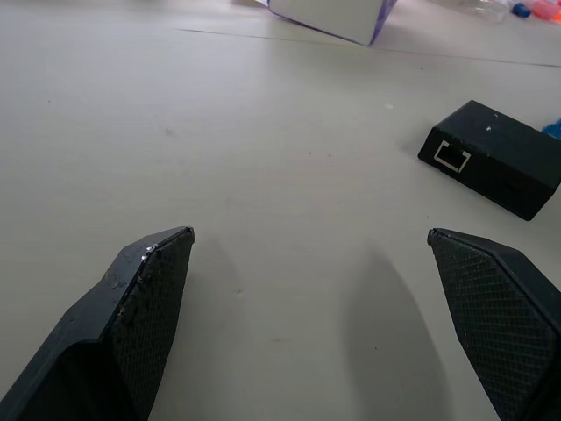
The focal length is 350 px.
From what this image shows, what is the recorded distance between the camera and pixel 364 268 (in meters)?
0.112

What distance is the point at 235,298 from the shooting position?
0.099m

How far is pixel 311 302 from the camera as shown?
0.335 feet

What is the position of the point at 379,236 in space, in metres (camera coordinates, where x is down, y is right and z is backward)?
(0.009, 0.035, -0.123)

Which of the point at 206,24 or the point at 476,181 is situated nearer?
the point at 476,181

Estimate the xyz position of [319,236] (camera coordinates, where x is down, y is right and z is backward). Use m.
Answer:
(0.008, 0.013, -0.119)

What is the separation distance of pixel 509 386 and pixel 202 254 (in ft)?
0.267

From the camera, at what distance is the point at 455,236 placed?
8.7 centimetres

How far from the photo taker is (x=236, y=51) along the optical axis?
0.208m

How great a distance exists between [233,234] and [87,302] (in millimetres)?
56

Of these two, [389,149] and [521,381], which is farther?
[389,149]

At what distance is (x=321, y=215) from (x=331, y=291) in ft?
0.102

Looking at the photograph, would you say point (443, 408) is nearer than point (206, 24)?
Yes

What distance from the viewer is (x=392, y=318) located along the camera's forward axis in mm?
101

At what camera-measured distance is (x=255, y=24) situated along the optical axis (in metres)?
0.243

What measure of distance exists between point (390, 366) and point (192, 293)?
0.187ft

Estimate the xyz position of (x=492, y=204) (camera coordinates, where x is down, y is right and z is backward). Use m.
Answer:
(-0.003, 0.093, -0.151)

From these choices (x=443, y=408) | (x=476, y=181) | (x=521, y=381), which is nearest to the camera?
(x=521, y=381)

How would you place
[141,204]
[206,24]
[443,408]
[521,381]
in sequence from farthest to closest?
1. [206,24]
2. [141,204]
3. [443,408]
4. [521,381]

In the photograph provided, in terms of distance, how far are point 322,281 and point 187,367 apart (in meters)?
0.046

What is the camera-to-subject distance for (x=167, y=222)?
11.1cm

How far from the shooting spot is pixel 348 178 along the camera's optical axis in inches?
5.66

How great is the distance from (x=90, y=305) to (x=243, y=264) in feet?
0.166
